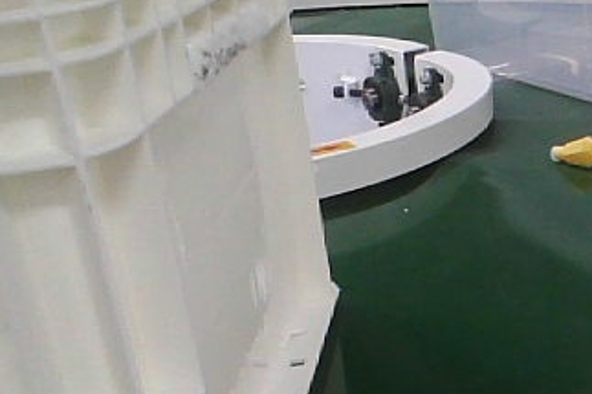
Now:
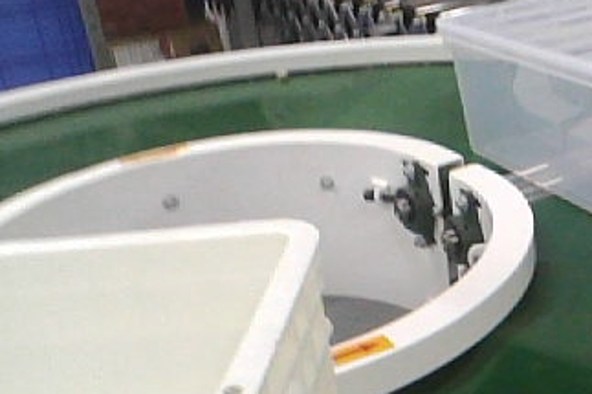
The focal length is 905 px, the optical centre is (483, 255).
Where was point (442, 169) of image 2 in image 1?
[408, 55]
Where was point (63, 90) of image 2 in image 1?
hidden
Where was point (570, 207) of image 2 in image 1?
[530, 88]
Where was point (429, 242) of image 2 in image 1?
hidden
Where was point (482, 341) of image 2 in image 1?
[440, 164]
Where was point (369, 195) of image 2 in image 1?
[338, 92]
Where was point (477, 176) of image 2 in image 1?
[440, 56]
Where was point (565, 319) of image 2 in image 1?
[519, 150]
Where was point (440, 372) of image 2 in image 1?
[399, 183]
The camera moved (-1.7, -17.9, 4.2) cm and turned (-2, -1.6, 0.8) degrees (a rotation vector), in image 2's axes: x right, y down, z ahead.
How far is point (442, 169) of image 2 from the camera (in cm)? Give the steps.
In image 1: (408, 55)
Lens distortion: small
Corrected for the turn = (408, 55) rotated by (2, 1.6, -0.8) degrees = (430, 23)
Shift in y = 23 − 169 = -146 px
Pixels from centre = 23 − 255 = -232 px
Depth = (focal length × move down − pixels from centre × move ahead) ÷ shift = (905 × (-17.9) − (-232) × 4.2) ÷ (-146) = (-16199.5 − (-974.4)) ÷ (-146) = -15225.1 ÷ (-146) = 104.3 cm
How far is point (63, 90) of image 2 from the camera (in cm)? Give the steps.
In image 1: hidden, so can't triangulate
Estimated depth ≈ 162.3 cm
